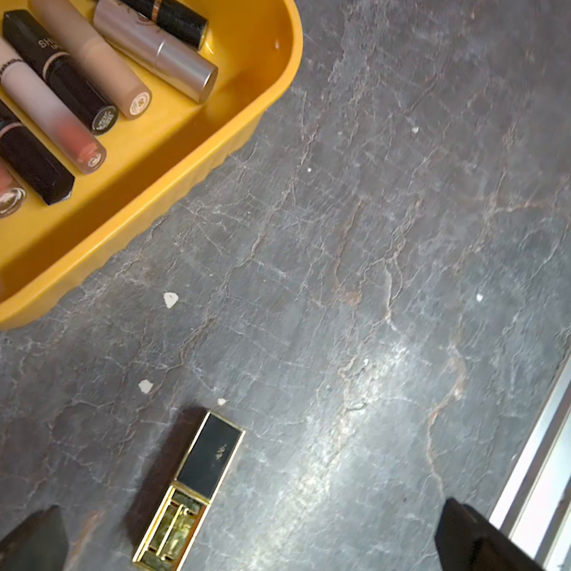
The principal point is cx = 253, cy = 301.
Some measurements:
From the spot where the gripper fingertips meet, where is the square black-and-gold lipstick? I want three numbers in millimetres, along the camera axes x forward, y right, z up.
(101, -31, -39)
